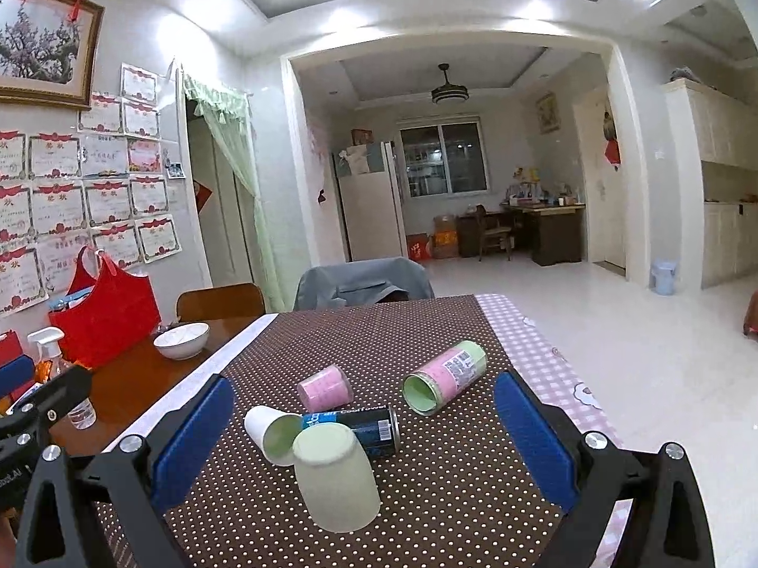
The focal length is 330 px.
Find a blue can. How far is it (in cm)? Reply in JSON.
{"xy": [362, 424], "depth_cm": 35.1}
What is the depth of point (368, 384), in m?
0.547
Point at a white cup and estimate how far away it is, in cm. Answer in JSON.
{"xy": [270, 432], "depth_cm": 35.5}
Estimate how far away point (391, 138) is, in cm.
483.7
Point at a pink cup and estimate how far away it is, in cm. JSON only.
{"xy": [325, 388], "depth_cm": 46.4}
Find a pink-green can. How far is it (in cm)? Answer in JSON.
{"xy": [444, 376], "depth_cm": 42.6}
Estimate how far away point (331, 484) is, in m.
0.245
